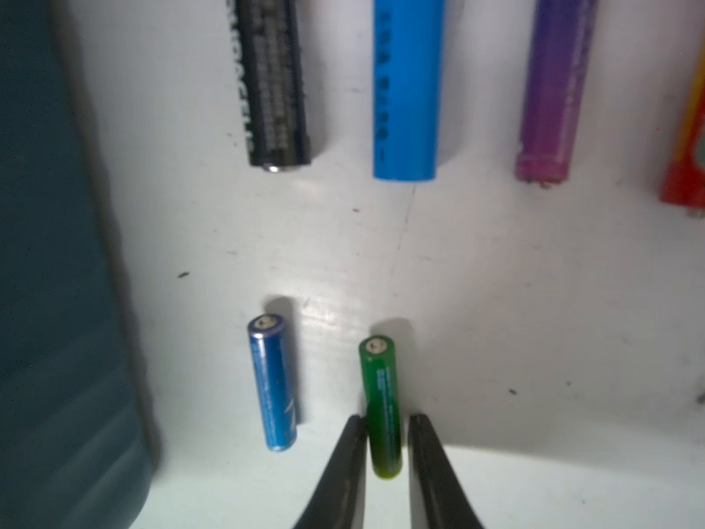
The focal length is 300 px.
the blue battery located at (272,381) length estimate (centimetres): 4
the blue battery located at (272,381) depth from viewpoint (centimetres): 9
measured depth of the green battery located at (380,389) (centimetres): 8
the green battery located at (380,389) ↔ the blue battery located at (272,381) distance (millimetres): 32
